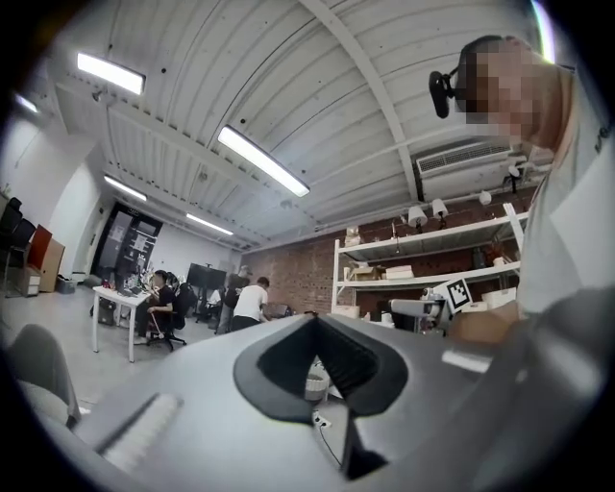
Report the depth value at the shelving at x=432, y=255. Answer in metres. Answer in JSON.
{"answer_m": 1.63}
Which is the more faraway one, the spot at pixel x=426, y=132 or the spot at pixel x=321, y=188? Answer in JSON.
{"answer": "spot at pixel x=321, y=188"}
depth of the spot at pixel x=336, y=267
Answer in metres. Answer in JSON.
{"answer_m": 1.83}
